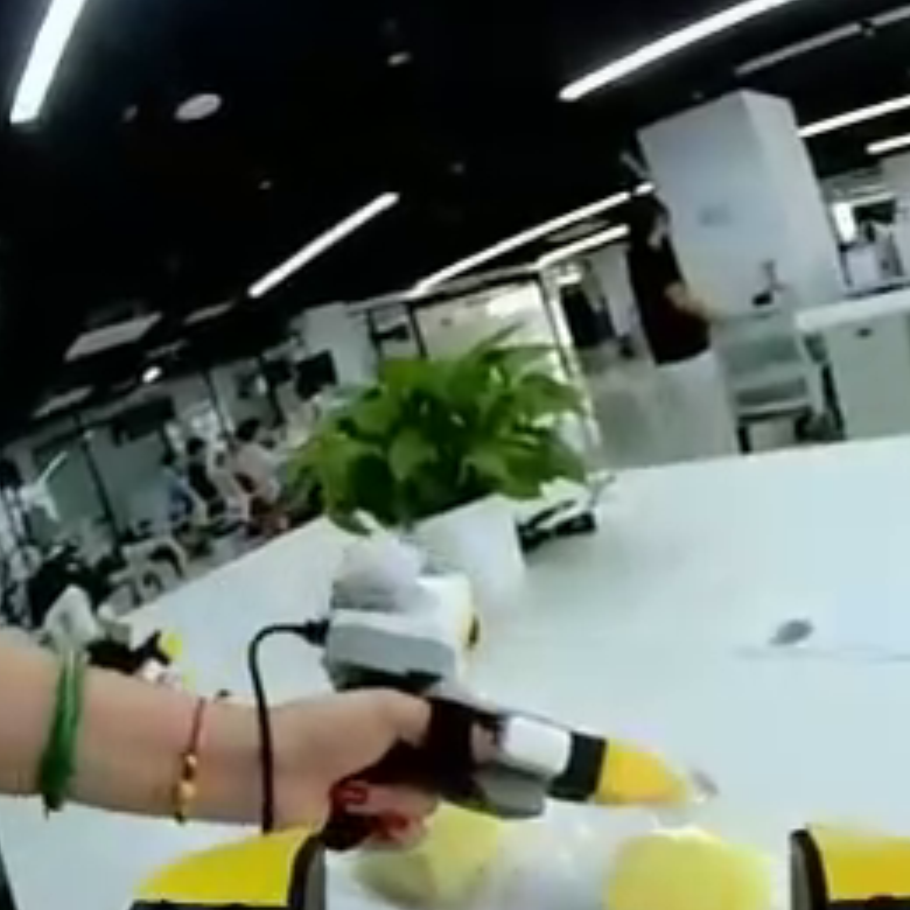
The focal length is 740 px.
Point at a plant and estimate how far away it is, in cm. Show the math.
Pixel: (456, 432)
Edge pixels: (298, 470), (583, 399)
Size in pixels = √((583 - 298)² + (470 - 399)²) = 294 px
Actual size ≈ 36.9 cm
Depth = focal length × actual size / size in pixels = 740 × 36.9 / 294 = 92.9 cm
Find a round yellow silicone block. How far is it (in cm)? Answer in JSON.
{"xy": [687, 894], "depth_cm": 29.8}
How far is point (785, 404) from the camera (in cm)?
340.8
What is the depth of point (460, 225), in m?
5.251
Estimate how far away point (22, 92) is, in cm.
180.2
